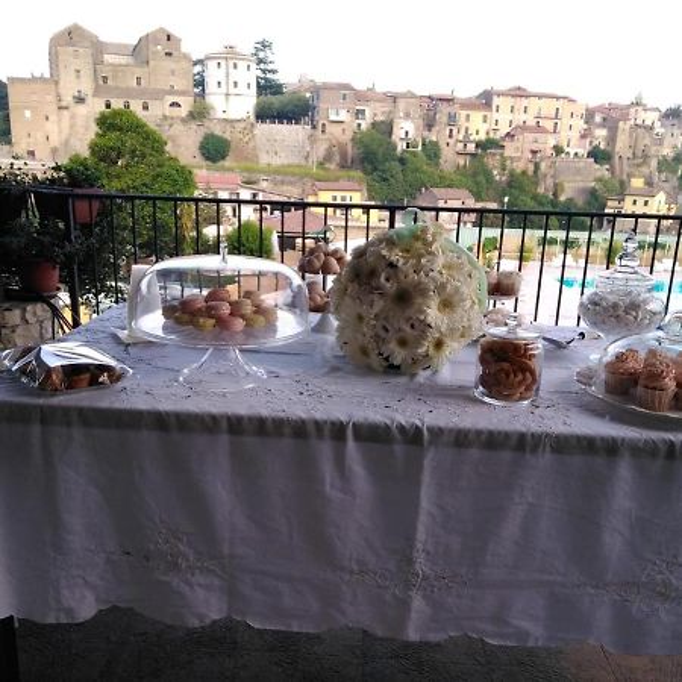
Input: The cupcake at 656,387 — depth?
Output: 4.5 ft.
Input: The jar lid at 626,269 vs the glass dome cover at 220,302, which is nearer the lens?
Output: The glass dome cover.
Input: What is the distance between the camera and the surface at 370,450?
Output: 4.5 ft.
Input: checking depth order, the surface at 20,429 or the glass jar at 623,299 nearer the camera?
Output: The surface at 20,429.
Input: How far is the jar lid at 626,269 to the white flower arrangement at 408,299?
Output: 1.7 ft.
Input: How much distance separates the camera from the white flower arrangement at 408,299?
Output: 4.8 ft.
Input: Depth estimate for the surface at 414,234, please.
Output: 5.0 ft.
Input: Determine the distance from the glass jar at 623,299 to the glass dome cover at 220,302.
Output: 2.4 ft.
